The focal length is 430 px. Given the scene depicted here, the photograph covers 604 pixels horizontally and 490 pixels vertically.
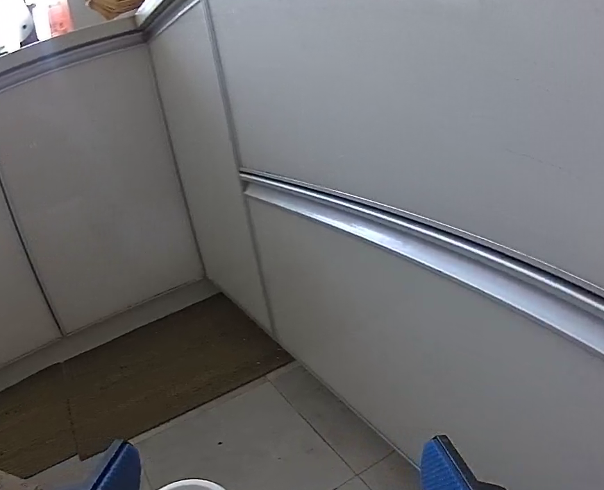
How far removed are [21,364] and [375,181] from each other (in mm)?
982

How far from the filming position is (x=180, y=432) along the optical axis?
69.7 cm

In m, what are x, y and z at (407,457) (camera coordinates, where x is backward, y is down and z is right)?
(-0.487, 0.266, 0.140)

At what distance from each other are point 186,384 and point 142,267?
0.332 meters

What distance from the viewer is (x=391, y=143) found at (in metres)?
0.354

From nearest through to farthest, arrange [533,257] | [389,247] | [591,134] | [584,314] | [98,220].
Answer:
[591,134] < [584,314] < [533,257] < [389,247] < [98,220]

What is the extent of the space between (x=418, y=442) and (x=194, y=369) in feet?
1.819

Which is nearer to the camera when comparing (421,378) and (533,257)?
(533,257)

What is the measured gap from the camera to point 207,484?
0.986ft

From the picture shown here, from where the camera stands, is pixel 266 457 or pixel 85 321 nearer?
pixel 266 457

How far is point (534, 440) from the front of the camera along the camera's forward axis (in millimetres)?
289

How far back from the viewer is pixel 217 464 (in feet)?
2.039

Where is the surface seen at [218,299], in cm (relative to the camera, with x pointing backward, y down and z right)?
(-113.1, 14.5, -22.5)

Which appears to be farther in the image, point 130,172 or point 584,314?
point 130,172

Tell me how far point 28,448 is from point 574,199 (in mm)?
972

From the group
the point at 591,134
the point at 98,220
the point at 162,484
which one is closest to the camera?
the point at 591,134

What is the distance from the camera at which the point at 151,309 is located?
1.055 m

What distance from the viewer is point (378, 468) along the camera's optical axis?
22.68 inches

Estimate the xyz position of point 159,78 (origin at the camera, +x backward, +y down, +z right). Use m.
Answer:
(-0.874, -0.387, -0.307)

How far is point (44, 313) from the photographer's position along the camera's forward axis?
34.82 inches

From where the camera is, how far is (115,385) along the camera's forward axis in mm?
845

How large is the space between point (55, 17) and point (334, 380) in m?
1.459

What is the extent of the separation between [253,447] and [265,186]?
1.383 feet
